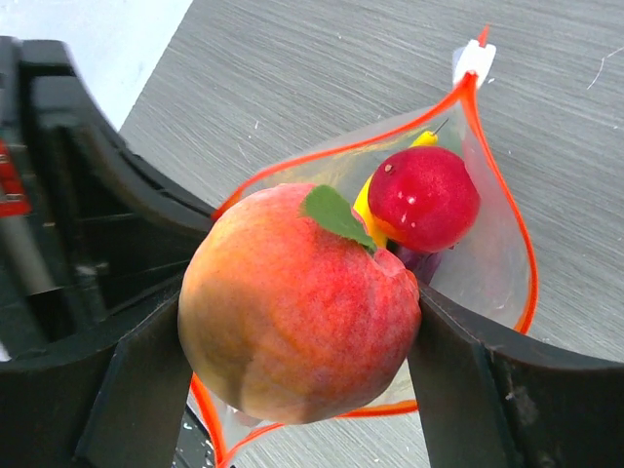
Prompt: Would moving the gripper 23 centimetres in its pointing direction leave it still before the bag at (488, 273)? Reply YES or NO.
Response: NO.

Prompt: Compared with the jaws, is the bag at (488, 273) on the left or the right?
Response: Right.

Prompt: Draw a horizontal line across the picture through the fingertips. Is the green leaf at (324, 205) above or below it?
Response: Above.

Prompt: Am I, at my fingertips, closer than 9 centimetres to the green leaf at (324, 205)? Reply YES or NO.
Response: YES.

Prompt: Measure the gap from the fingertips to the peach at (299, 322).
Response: 56 millimetres.

